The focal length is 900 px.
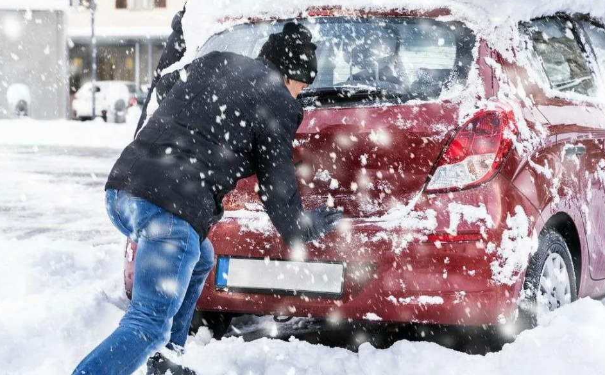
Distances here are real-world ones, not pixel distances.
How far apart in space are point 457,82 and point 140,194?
1.42 metres

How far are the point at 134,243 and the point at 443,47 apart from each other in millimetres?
1560

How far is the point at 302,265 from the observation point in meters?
3.63

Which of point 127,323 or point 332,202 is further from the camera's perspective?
point 332,202

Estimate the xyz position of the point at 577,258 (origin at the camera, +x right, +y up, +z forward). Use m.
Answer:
(1.29, -0.33, 4.20)

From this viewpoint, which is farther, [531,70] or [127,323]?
[531,70]

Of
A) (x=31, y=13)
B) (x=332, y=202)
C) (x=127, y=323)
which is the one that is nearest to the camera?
(x=127, y=323)

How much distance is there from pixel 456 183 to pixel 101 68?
149 feet

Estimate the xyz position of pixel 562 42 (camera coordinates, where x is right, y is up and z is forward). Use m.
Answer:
(1.32, 0.74, 4.55)

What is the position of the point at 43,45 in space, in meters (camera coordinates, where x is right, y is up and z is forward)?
(-9.08, 4.99, 31.65)

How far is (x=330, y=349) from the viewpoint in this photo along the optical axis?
3.95 m

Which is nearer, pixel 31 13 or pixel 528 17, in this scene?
pixel 528 17

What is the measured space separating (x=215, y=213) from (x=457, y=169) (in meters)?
0.99

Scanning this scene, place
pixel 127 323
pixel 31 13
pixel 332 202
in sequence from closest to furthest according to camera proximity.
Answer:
pixel 127 323
pixel 332 202
pixel 31 13

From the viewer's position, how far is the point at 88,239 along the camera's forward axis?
779cm

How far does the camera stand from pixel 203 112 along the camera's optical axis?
301 cm

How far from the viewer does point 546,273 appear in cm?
386

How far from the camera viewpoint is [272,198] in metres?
3.06

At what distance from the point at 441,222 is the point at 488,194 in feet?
0.69

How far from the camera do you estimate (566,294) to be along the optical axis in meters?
4.09

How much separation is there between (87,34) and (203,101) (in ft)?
143

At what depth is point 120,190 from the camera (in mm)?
3015

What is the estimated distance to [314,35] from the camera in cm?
396
